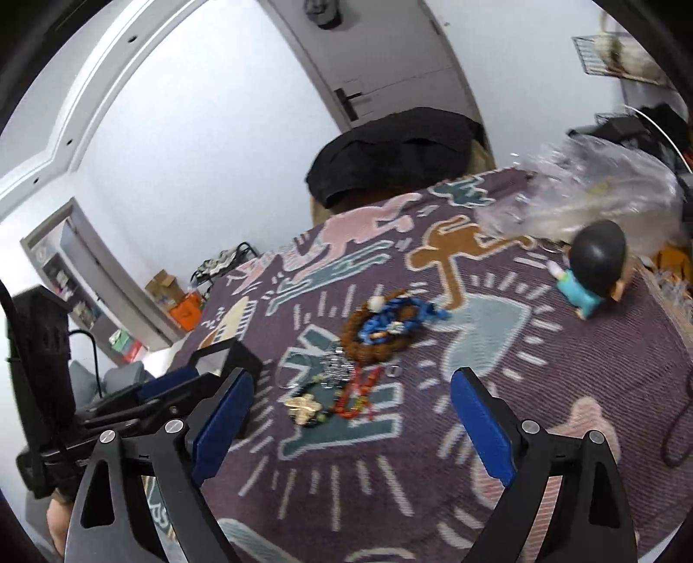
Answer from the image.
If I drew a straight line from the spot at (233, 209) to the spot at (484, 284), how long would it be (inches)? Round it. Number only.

77

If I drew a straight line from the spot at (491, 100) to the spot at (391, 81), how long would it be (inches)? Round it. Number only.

24

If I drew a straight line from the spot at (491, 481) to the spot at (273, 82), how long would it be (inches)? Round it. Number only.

75

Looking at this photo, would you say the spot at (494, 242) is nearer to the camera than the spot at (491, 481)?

no

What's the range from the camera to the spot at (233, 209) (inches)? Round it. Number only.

71

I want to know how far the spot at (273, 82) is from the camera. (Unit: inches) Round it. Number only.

48

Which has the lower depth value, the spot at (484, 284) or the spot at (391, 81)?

spot at (484, 284)

